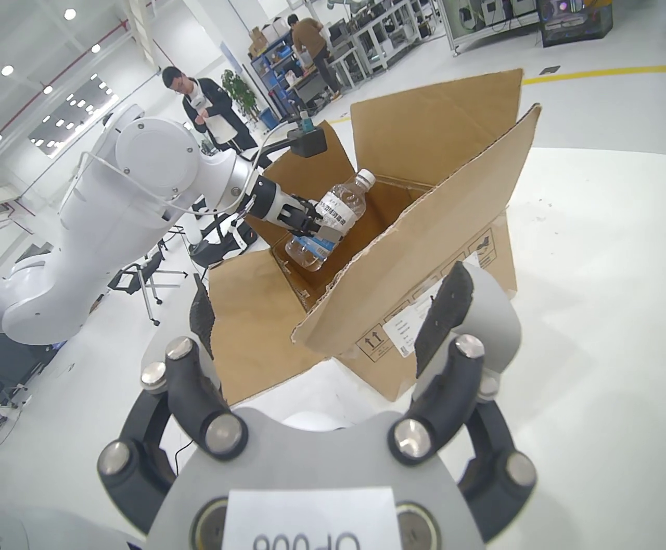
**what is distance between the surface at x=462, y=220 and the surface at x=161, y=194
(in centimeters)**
29.4 centimeters.

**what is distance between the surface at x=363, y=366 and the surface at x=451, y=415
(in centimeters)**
22.0 centimeters.

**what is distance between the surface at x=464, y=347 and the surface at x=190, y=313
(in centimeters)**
9.4 centimeters.

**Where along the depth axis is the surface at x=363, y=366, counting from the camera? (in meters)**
0.272 meters.

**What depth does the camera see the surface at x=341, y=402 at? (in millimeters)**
384 millimeters.

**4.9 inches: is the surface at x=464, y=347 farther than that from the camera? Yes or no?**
No.

